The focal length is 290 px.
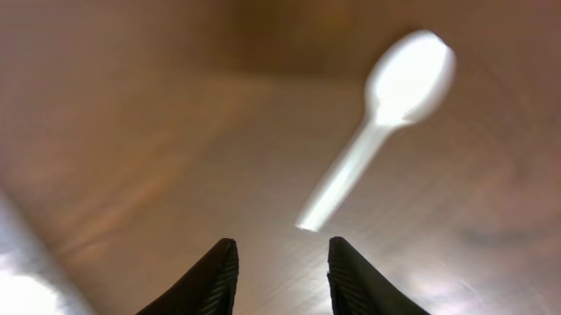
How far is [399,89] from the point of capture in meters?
0.212

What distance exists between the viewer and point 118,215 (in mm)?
269

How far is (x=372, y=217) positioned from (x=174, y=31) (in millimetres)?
225

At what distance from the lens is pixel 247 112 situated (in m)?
0.236

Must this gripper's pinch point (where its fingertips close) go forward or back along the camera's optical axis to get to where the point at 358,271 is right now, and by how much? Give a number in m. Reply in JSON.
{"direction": "back", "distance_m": 0.026}

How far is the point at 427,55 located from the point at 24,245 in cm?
40.5

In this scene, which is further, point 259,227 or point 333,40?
point 259,227

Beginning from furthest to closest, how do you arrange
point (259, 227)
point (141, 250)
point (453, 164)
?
point (141, 250), point (259, 227), point (453, 164)

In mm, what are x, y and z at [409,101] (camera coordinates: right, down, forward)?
(99, -41, 212)

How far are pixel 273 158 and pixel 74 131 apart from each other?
195mm

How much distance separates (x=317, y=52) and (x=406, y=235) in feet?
0.522

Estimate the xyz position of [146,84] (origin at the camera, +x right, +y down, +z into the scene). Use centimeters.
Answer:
(-11.6, -6.4, 25.0)

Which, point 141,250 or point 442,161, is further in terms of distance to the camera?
point 141,250

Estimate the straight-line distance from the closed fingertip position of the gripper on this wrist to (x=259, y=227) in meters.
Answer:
0.152

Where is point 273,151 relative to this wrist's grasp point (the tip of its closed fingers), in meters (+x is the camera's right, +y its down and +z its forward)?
(-0.004, -0.038, 0.140)

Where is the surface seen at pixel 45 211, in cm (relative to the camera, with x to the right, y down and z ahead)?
(-23.5, 5.6, 28.4)

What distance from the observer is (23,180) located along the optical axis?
28.5 cm

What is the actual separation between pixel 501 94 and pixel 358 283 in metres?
0.209

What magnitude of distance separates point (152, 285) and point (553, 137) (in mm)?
349

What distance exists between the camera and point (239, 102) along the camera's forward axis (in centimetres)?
23.6

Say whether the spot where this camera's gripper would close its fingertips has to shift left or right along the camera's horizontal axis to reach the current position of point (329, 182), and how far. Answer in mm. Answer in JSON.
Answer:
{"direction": "right", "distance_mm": 41}

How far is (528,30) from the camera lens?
0.635ft

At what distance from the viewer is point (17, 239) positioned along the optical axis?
28.2 cm

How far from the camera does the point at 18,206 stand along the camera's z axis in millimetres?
290

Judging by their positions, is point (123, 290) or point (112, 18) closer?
point (112, 18)

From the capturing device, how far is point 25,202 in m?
0.288

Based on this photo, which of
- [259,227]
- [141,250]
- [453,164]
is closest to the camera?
[453,164]
